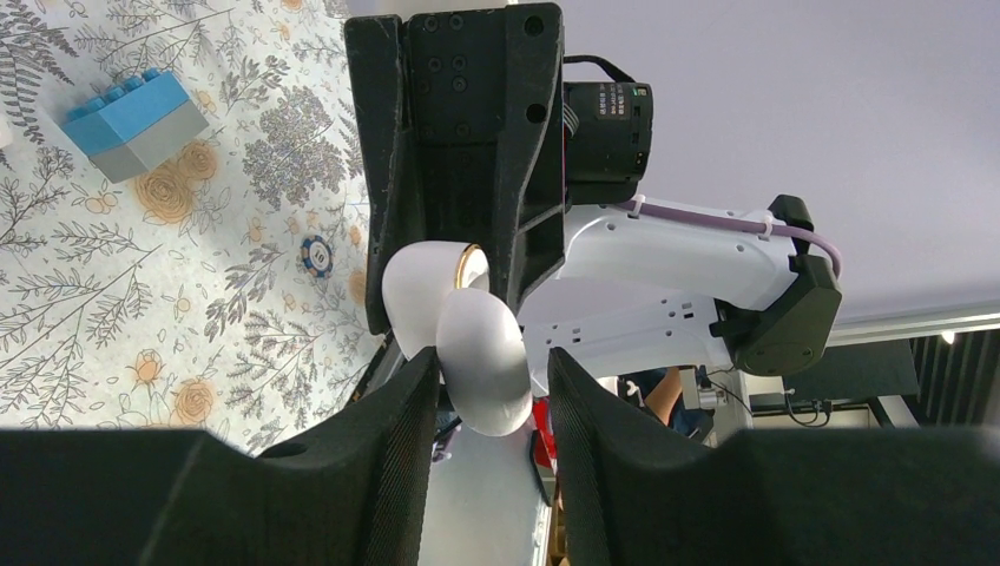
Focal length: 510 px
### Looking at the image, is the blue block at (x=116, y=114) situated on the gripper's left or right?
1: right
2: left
2

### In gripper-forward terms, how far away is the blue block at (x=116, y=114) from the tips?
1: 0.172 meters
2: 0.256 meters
1

